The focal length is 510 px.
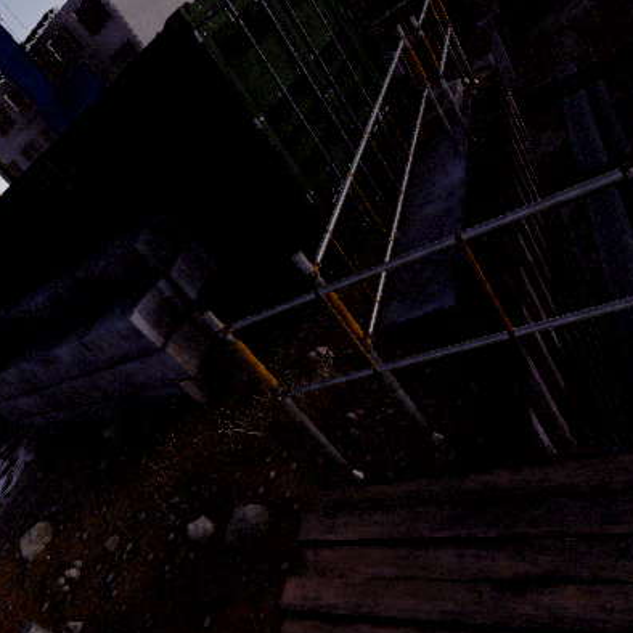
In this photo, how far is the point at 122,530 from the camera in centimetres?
406

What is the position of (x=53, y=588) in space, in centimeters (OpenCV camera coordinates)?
(-220, 229, 398)

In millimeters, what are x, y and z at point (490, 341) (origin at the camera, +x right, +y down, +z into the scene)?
(699, 114, 2182)

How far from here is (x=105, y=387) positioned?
5.18 metres

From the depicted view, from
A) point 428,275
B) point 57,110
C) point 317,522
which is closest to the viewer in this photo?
point 317,522

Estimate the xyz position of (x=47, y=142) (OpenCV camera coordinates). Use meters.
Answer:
(-26.64, -16.93, 49.21)

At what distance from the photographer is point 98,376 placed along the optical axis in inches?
199

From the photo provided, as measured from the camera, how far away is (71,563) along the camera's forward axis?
4117 mm

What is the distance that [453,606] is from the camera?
2.21 m

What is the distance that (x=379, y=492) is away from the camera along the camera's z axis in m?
2.91

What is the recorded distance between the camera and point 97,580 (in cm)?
375

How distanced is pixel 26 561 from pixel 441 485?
399cm

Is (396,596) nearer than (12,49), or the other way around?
(396,596)

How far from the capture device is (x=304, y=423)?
9.33ft

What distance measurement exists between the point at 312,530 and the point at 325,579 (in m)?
0.33

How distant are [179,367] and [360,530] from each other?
235 cm

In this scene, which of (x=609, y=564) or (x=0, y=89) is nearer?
(x=609, y=564)

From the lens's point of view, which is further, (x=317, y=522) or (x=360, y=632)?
(x=317, y=522)

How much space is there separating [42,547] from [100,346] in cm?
195

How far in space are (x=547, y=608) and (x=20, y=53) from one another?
170 ft

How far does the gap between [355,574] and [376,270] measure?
1.57 meters

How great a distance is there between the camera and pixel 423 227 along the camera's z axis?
4971 millimetres

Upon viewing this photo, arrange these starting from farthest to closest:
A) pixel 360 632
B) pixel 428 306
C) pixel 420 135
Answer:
1. pixel 420 135
2. pixel 428 306
3. pixel 360 632
